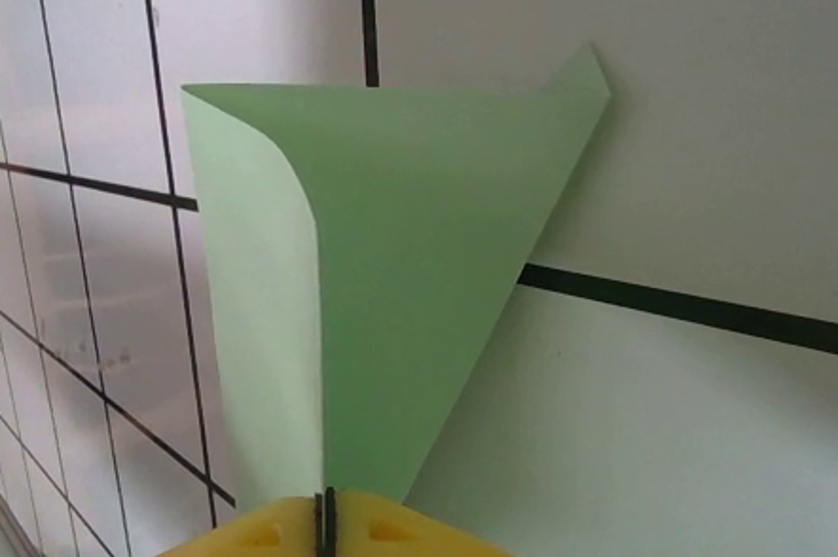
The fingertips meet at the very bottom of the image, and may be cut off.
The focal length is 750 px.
Along the approach vector, what's the offset from the TCP to the green paper near (376, 216) (m)? Round it.
Answer: Estimated 0.03 metres.
on the wrist cam picture how far up or down is the green paper near (376, 216) from where the fingers aim
In m, please. Round it.
Answer: Around 0.03 metres up, I think.
